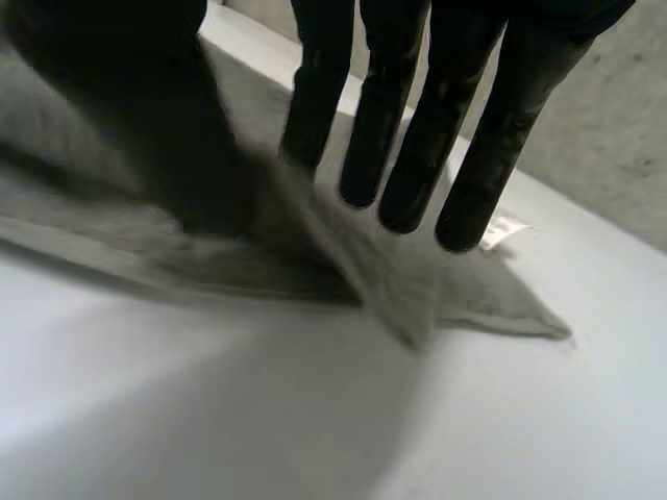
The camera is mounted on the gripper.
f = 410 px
please estimate depth for point (177, 473)
Answer: about 87 mm
How far away does point (79, 373) sit from the point where this was shot?
Answer: about 97 mm
Judging from the image, how far is point (96, 423) from point (177, 473)?
Answer: about 21 mm
